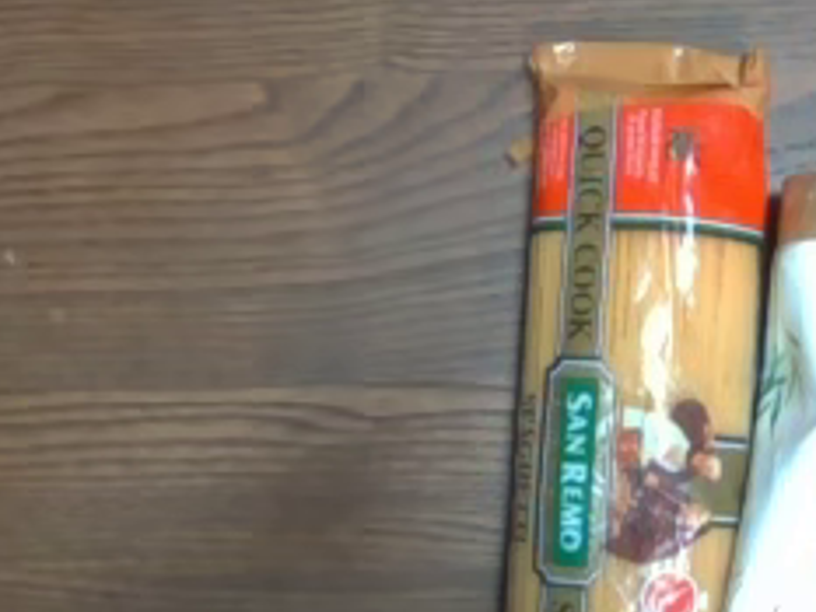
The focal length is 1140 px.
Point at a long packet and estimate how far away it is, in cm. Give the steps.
Position in the image: (635, 403)
Edge pixels: (516, 475), (740, 490)
Apparent size = √((740 − 516)² + (490 − 475)²) = 225 px
Real size ≈ 8.0 cm
Distance = focal length × real size ÷ apparent size = 1140 × 8.0 ÷ 225 = 40.5 cm
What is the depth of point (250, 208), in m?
0.45
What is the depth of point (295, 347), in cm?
44.7
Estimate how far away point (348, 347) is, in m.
0.45
